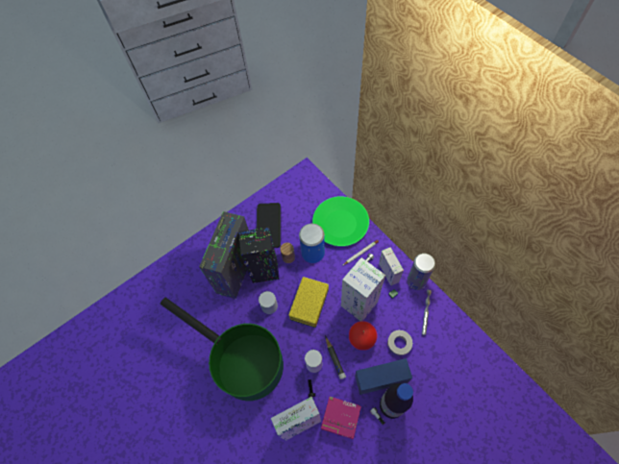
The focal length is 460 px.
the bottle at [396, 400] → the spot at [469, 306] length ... 853 mm
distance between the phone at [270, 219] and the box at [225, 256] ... 282 mm
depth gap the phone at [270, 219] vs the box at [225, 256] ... 251 mm
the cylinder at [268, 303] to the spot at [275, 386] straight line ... 204 mm
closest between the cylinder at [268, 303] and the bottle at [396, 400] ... The bottle
